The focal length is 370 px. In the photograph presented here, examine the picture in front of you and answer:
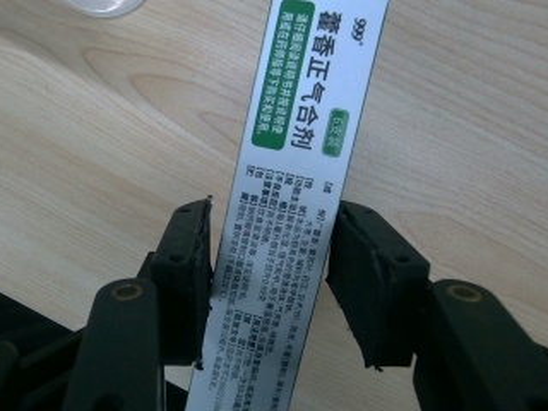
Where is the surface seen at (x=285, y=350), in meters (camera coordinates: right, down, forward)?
(0.003, 0.041, 0.107)

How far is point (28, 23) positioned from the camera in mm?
175

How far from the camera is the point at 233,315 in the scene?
102 millimetres

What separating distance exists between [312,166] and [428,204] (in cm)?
11.2

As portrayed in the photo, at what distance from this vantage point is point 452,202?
0.623 feet

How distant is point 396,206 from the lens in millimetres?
189

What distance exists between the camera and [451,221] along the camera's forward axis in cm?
19.1

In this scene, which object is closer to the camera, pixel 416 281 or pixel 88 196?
pixel 416 281

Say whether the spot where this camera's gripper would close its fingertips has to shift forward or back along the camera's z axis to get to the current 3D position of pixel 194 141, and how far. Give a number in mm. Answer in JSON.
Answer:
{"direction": "forward", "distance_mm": 70}

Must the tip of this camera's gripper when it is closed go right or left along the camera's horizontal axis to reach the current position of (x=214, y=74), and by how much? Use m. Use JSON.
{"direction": "left", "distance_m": 0.027}

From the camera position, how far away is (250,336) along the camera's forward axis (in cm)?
10.6

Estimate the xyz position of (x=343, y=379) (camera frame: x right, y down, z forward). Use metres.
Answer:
(0.035, 0.089, 0.195)

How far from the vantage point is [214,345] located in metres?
0.104

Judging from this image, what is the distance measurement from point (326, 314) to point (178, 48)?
5.97 inches

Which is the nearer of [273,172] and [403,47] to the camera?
[273,172]

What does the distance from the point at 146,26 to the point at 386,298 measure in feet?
0.560

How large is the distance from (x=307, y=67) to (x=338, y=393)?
17.4 cm

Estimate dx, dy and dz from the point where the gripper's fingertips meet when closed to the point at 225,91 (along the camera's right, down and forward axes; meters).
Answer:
(-0.022, -0.062, 0.069)

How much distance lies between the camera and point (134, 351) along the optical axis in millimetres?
53

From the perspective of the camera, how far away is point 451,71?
0.605 ft

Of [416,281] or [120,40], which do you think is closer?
[416,281]

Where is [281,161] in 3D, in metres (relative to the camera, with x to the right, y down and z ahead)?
(0.001, -0.010, 0.082)

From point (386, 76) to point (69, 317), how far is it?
20.3 cm

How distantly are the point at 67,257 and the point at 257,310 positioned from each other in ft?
0.429

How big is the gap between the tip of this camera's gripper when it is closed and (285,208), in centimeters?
2.3
